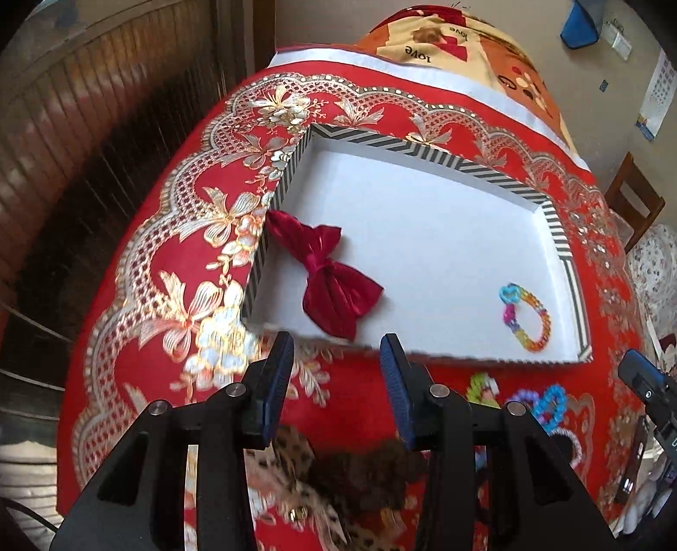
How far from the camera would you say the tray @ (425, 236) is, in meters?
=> approximately 0.25 meters
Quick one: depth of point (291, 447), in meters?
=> approximately 0.13 meters
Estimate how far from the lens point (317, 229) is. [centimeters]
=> approximately 22 centimeters
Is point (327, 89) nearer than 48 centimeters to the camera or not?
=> yes
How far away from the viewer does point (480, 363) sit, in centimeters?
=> approximately 17 centimeters
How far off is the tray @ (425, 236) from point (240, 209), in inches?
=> approximately 7 inches
